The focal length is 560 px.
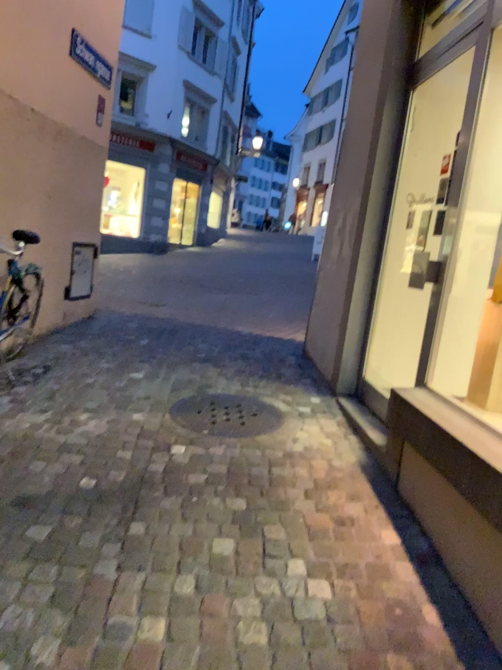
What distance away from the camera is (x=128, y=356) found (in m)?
4.48

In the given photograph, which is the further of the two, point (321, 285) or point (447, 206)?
point (321, 285)

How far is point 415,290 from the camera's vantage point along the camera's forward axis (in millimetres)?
3861

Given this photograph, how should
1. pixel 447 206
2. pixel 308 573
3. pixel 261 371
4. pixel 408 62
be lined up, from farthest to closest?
pixel 261 371
pixel 408 62
pixel 447 206
pixel 308 573

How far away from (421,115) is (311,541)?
2947 mm

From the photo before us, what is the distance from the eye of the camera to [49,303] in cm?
468

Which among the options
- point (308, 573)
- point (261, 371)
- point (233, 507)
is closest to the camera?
point (308, 573)

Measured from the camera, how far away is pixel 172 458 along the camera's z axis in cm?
288

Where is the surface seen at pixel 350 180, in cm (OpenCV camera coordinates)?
(76, -111, 422)

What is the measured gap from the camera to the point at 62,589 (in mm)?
1854

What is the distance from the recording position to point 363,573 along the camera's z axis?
206 cm

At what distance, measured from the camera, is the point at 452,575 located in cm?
201

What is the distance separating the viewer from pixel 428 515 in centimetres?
226

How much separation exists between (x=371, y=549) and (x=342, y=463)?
0.79 metres

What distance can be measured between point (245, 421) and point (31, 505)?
1.45 meters

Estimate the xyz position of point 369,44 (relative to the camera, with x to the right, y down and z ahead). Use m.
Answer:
(0.80, -1.92, 3.79)

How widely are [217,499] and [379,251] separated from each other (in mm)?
2124

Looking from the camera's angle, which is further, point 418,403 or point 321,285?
point 321,285

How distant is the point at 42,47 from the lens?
4012mm

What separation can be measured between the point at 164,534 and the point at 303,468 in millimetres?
908

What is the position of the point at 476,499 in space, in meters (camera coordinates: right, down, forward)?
(0.76, 0.58, 1.88)

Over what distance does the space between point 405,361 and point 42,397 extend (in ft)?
8.13
